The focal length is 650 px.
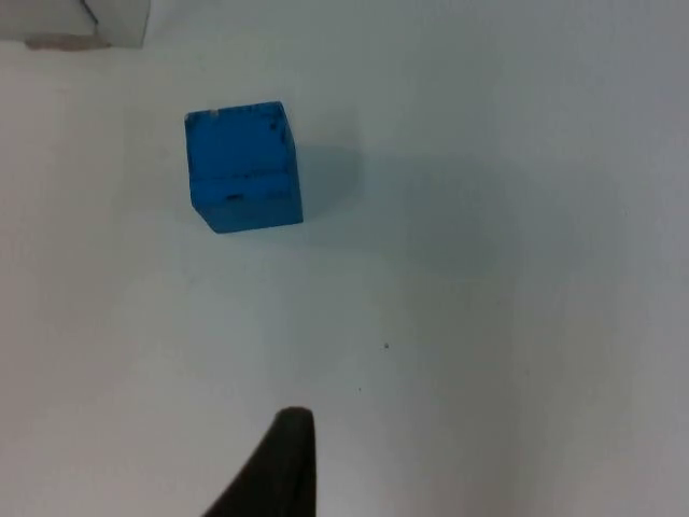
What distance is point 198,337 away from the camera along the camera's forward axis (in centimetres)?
35.2

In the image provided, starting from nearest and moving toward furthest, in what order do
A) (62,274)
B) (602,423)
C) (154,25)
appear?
1. (602,423)
2. (62,274)
3. (154,25)

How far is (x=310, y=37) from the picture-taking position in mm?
392

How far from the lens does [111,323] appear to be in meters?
0.355

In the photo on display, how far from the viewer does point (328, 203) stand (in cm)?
36.7

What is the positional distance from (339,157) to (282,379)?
5.07 inches

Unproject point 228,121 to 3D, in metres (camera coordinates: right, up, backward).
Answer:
(-0.056, 0.077, -0.323)

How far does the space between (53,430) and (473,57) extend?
31.0 centimetres

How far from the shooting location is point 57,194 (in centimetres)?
37.3

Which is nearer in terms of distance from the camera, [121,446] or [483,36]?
[121,446]

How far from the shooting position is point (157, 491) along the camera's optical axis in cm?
33.5

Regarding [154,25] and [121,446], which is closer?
[121,446]

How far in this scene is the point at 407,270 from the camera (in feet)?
1.171

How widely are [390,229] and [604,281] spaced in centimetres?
11.7

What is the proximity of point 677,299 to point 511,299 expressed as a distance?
0.086 metres

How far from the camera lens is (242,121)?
1.061 feet

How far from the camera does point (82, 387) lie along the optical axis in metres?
0.348

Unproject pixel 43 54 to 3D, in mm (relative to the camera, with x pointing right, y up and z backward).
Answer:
(-179, 133, -395)

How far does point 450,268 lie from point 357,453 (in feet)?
0.360

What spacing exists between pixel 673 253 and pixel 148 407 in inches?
11.42

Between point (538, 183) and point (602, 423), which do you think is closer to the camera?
point (602, 423)

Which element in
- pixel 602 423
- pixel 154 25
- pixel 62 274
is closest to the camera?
pixel 602 423

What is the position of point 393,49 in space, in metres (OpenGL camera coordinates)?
(0.029, 0.135, -0.388)
